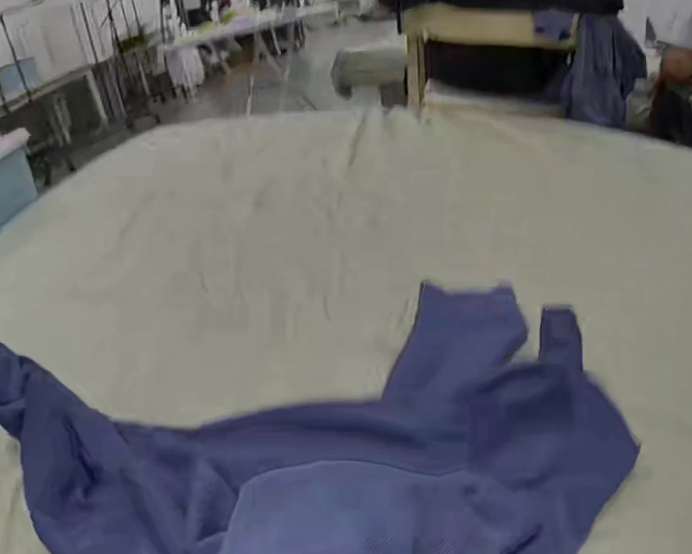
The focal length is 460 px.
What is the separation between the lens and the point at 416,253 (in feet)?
1.523

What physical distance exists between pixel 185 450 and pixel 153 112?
14.785ft

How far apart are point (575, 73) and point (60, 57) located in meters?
4.351

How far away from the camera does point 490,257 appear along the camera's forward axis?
44.4 centimetres

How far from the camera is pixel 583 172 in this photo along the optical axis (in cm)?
61.5

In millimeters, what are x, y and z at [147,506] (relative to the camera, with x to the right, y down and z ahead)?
(-125, 133, 238)

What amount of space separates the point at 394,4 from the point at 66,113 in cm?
425.2

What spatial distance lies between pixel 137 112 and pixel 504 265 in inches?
184.58

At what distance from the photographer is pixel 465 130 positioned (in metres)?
0.787

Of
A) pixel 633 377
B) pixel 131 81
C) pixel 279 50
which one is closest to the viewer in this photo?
pixel 633 377

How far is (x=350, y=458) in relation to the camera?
0.263 metres

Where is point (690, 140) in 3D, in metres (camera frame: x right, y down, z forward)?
(1.000, -0.488, 1.113)

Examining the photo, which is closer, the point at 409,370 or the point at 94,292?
the point at 409,370

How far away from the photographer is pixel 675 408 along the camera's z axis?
268mm

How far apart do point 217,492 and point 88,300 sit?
0.359 meters

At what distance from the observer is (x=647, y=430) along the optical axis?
257 mm

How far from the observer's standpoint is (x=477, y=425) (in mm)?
270

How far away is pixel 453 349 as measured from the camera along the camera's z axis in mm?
336

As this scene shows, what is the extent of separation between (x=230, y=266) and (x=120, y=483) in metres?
0.273

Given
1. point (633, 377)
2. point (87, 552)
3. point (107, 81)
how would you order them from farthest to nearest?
point (107, 81) > point (633, 377) > point (87, 552)

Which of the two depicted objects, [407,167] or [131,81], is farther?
[131,81]

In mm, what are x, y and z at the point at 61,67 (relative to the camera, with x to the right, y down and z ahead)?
(-2549, -2117, 3558)

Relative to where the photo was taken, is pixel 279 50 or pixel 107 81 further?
pixel 279 50
